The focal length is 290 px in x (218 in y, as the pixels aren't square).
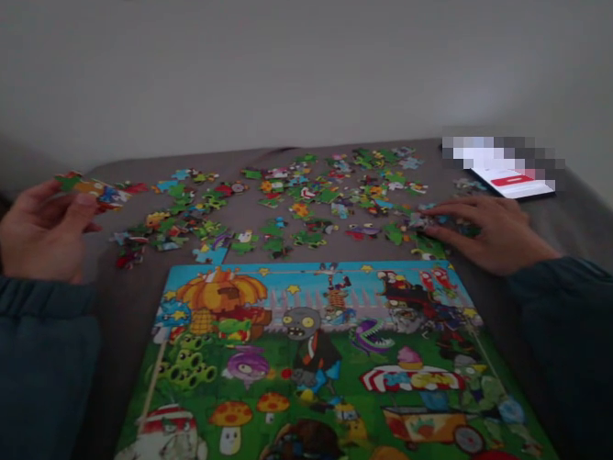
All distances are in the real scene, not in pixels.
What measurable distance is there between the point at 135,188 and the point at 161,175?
0.153 ft

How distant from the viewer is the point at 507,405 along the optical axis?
243mm

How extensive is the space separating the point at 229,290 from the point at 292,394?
127 mm

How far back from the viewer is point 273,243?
0.34m

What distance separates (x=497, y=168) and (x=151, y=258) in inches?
18.79

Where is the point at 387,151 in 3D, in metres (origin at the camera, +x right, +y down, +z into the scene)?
(0.125, -0.163, 0.463)

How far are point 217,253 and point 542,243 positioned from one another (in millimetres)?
317

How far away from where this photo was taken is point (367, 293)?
0.999 ft

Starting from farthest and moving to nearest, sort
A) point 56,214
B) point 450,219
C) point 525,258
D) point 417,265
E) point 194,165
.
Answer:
point 194,165, point 450,219, point 417,265, point 525,258, point 56,214

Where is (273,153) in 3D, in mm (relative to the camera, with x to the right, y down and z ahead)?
(-52, -160, 453)

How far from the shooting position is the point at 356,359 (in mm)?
259

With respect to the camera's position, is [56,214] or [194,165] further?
[194,165]

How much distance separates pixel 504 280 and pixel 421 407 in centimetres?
15.9

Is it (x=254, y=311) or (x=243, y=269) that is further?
(x=243, y=269)

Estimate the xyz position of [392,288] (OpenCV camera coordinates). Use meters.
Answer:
(0.086, 0.079, 0.310)

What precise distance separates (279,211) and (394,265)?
160 millimetres

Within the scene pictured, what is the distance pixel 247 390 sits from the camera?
0.777ft

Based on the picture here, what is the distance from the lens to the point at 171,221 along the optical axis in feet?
1.14

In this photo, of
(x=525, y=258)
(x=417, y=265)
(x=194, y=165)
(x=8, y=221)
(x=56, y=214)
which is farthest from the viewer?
(x=194, y=165)

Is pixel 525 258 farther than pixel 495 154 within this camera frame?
No

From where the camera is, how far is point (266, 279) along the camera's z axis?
0.31m

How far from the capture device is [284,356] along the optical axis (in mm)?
256

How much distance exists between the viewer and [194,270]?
30.9 centimetres
